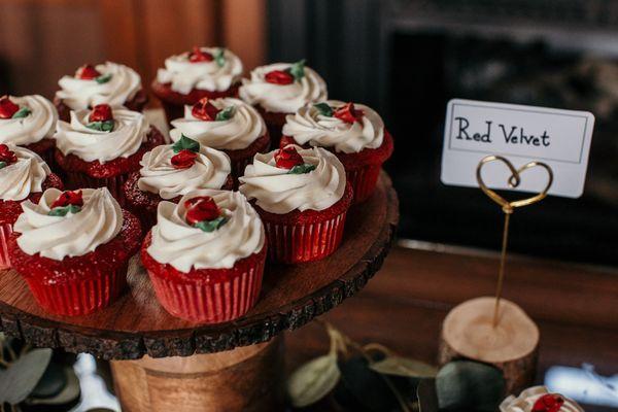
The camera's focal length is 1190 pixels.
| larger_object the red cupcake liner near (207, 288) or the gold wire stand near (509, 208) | The gold wire stand |
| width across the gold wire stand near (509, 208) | 3.5 cm |
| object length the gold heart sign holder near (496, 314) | 13.2 cm |
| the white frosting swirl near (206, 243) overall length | 5.6 cm |
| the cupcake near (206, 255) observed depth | 57.4 cm |
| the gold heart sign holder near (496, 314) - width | 4.9 cm |
